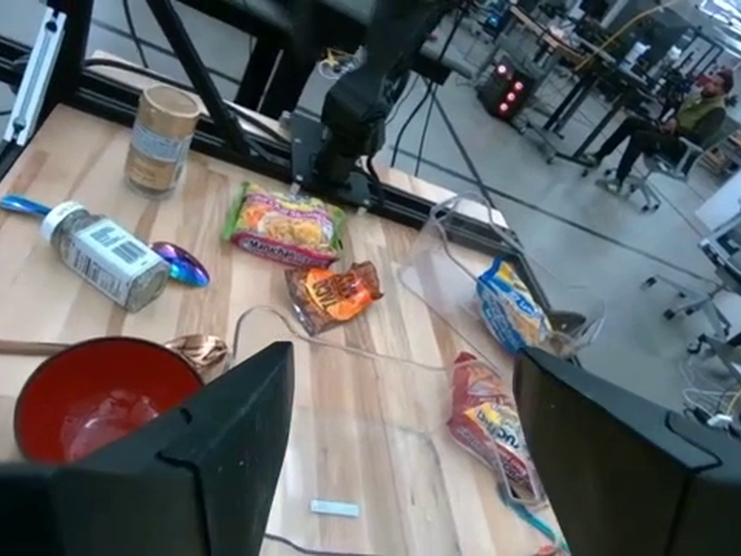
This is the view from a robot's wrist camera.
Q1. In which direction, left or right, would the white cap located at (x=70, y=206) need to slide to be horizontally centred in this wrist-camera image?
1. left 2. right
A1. 2

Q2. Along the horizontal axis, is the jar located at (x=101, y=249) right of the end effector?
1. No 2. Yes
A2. 1

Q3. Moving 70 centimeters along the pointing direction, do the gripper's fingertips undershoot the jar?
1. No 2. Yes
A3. 1

